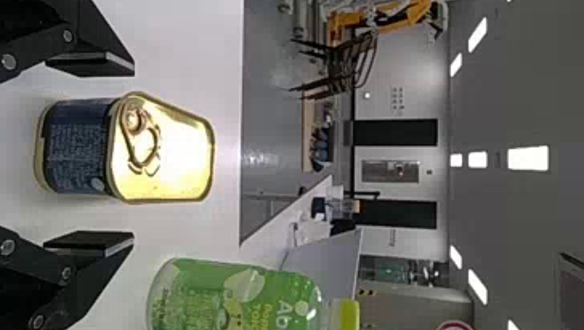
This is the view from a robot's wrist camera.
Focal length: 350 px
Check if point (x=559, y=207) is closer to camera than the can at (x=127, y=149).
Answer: No.
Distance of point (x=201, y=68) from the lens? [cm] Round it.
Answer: ~33 cm.
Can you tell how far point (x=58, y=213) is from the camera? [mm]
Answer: ~183 mm.
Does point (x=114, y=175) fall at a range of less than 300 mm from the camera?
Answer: Yes.
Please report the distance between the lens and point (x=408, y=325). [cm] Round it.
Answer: ~707 cm.
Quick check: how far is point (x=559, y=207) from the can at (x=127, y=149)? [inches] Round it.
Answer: ~177 in.
